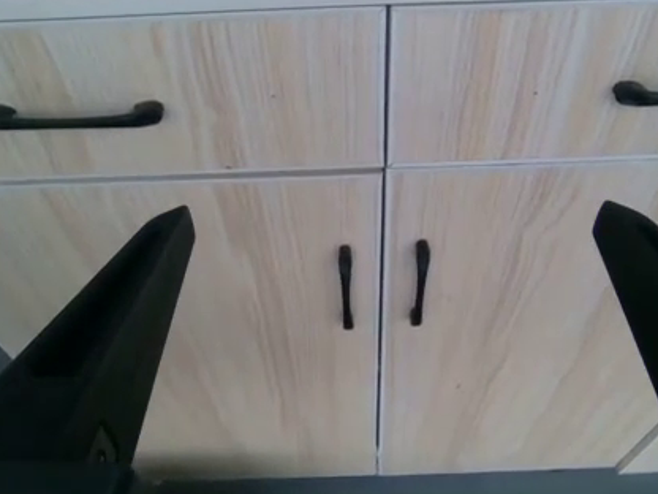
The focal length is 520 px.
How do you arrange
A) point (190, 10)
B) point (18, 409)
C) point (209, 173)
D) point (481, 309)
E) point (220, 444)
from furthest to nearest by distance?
point (220, 444)
point (481, 309)
point (209, 173)
point (190, 10)
point (18, 409)

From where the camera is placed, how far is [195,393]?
787 mm

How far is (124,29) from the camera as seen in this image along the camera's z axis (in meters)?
0.340

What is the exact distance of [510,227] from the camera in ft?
1.692

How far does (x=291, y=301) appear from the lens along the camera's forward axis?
614 mm

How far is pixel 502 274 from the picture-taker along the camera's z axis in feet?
1.913

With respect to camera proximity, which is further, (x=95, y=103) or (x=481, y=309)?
(x=481, y=309)

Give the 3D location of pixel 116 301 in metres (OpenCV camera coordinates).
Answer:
(-0.037, 0.009, 0.093)

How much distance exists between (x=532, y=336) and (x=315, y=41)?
1.655 feet

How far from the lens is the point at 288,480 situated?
1.060 metres

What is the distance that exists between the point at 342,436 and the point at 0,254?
0.609m

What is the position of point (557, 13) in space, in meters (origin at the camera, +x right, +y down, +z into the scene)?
(0.153, -0.157, 0.335)

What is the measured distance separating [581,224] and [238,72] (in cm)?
37.1

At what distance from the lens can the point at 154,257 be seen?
105mm

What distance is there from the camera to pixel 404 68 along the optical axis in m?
0.365

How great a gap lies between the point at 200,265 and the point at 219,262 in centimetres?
2.0

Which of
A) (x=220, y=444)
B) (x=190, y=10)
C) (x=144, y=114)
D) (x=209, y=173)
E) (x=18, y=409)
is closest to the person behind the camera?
(x=18, y=409)

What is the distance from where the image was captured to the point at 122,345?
8.7 centimetres

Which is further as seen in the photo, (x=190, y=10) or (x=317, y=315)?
(x=317, y=315)

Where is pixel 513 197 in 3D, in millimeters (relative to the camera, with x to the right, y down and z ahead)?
(174, -47, 479)

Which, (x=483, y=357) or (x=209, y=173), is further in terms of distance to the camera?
(x=483, y=357)

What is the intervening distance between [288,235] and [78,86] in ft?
0.726

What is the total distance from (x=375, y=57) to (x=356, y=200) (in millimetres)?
148
